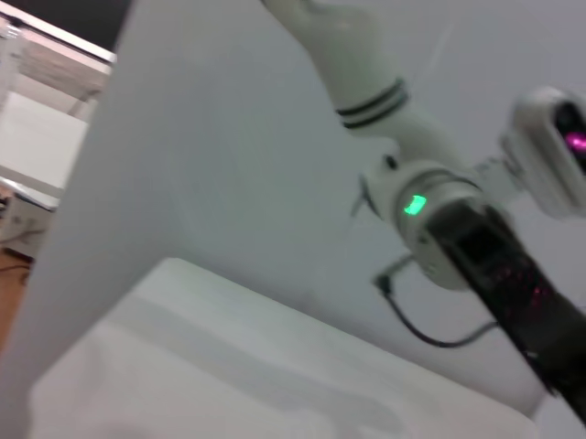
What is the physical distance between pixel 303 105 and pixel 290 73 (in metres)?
0.04

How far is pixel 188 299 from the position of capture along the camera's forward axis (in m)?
0.67

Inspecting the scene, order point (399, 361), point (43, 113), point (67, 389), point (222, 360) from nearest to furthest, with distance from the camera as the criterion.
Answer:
point (67, 389), point (222, 360), point (399, 361), point (43, 113)

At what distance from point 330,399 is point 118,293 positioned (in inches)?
14.48

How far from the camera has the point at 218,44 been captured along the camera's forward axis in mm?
709

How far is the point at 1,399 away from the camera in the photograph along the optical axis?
83.8cm

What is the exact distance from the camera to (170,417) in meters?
0.46

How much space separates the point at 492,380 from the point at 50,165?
0.75m

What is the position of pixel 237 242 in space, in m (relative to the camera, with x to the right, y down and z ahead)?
(-0.087, 0.030, 0.776)

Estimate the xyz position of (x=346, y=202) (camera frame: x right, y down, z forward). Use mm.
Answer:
(65, -26, 755)

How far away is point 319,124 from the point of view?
2.394 feet

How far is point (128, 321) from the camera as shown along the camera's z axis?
57.2cm

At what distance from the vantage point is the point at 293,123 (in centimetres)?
73.1

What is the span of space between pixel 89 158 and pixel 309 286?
348 mm

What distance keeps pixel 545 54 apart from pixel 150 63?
49.7cm

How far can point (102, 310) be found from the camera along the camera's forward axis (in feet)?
2.64

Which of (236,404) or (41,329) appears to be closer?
(236,404)

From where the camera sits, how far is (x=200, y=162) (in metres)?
0.75

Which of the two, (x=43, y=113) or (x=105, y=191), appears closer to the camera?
(x=105, y=191)

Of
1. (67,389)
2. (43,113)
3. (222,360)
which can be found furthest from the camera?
(43,113)

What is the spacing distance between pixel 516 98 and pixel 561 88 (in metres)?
0.06

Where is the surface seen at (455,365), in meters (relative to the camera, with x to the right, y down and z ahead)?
(0.223, 0.206, 0.798)

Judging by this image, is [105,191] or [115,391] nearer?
[115,391]
